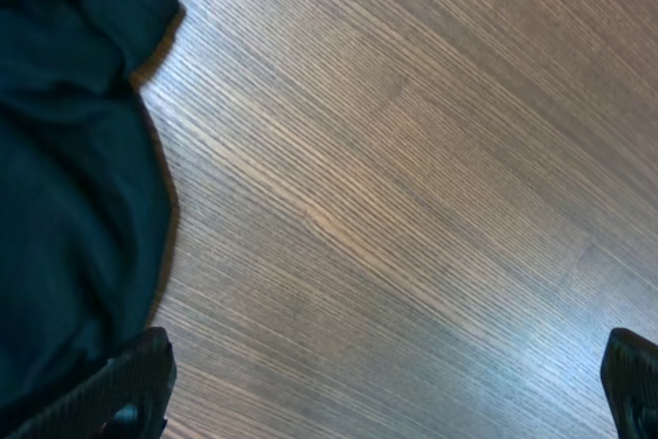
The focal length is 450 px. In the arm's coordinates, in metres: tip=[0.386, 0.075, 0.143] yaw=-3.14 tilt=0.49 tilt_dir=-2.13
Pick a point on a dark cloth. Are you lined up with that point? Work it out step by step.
Dark cloth: at (64, 8)
Where the gripper would land: (313, 240)
Error right in the picture ≈ -0.109 m
Error up in the picture ≈ 0.107 m
Picture right, in the arm's axes = (cos(yaw), sin(yaw)) = (cos(-3.14), sin(-3.14)) = (-1.000, -0.002)
Picture up, in the arm's axes = (-sin(yaw), cos(yaw)) = (0.002, -1.000)
Move = error right × picture right + error up × picture up = -0.109 × (-1.000, -0.002) + 0.107 × (0.002, -1.000) = (0.109, -0.107) m
New position = tip + move = (0.386, 0.075) + (0.109, -0.107) = (0.495, -0.032) m
Length of the move = √(0.109² + (-0.107)²) = 0.153 m
Lined up (within 0.02 m)? 0.153 ≥ 0.02, so no
